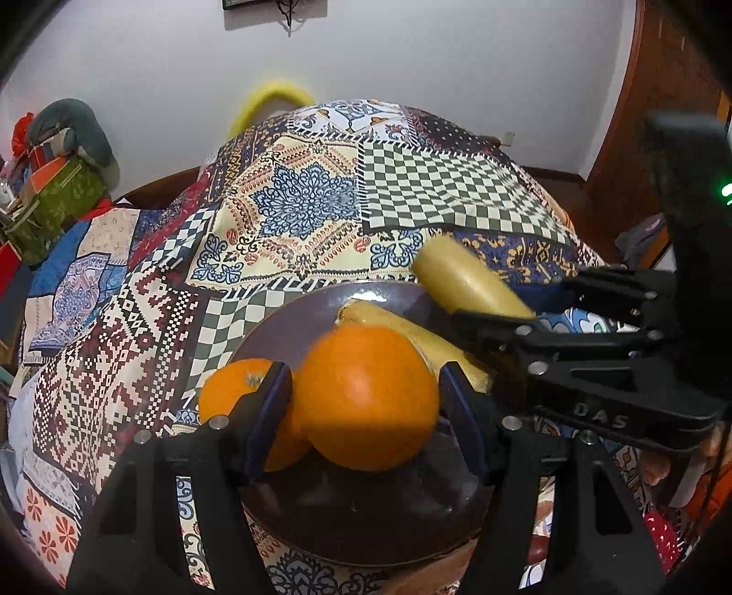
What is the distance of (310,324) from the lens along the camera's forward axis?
195mm

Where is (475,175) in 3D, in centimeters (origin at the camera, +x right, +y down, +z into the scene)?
(15.1, -16.6, 34.6)

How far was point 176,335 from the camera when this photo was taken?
0.181 metres

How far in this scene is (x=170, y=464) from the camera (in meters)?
0.057

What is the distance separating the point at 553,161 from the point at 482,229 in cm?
193.1

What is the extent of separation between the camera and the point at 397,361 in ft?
0.365

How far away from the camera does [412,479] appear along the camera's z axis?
13.0cm

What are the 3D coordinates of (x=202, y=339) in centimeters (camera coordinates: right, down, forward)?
(-12.8, 3.5, 19.2)

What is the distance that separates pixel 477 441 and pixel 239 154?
0.474 meters

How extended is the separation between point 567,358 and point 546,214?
32.4 cm

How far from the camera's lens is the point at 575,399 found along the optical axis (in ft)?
0.213

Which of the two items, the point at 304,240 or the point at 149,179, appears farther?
the point at 149,179

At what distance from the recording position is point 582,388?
0.065 metres

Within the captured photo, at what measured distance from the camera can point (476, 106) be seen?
1.149m

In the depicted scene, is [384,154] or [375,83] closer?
[384,154]

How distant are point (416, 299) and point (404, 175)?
0.717 feet

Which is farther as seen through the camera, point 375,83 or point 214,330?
point 375,83
